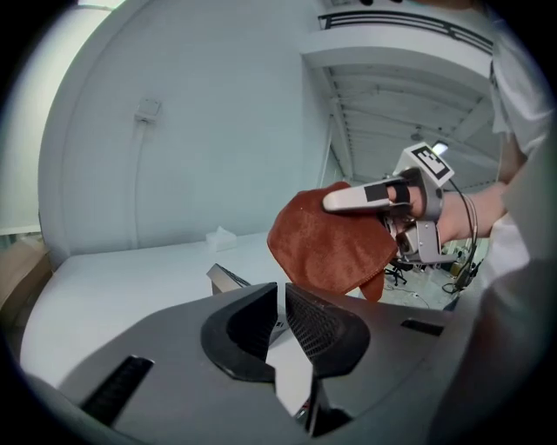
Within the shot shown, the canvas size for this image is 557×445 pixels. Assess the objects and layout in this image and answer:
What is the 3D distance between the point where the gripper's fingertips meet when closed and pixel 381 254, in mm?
107

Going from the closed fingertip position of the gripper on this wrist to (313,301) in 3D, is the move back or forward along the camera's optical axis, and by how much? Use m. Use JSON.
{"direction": "back", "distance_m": 0.035}

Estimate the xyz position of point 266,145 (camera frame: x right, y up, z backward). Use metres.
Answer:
(-0.087, 0.511, -0.808)

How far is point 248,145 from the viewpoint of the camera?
68.7cm

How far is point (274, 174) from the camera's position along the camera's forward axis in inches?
38.27

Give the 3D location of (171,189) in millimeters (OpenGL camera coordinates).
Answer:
(-433, 127, -434)

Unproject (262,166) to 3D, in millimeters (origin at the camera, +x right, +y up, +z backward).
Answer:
(-116, 370, -838)

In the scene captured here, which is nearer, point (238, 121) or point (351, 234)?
point (351, 234)

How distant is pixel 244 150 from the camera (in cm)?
67.9

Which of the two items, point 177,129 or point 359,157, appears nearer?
point 177,129

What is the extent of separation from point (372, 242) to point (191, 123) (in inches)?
27.07

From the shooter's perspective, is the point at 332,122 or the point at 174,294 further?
the point at 332,122

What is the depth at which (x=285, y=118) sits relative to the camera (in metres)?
0.87

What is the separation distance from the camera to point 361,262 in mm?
129

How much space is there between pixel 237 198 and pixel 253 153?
295 millimetres

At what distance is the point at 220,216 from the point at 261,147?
50.6 cm

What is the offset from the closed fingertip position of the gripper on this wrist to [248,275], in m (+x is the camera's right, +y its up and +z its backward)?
(-0.106, -0.118, -0.278)

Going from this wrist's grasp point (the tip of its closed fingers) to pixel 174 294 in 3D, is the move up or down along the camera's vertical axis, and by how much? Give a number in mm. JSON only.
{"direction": "down", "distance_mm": 122}

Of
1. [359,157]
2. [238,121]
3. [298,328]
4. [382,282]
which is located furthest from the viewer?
[359,157]

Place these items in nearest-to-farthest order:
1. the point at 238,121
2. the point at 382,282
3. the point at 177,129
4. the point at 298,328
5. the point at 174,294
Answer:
the point at 298,328 → the point at 382,282 → the point at 174,294 → the point at 177,129 → the point at 238,121

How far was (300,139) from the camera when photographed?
1.15 metres

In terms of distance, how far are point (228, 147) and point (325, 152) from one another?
170.6 centimetres

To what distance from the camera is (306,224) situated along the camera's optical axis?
164 millimetres

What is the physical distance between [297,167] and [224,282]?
4.107ft

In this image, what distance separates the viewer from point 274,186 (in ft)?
3.33

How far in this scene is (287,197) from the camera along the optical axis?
124.2cm

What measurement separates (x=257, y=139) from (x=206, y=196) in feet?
1.53
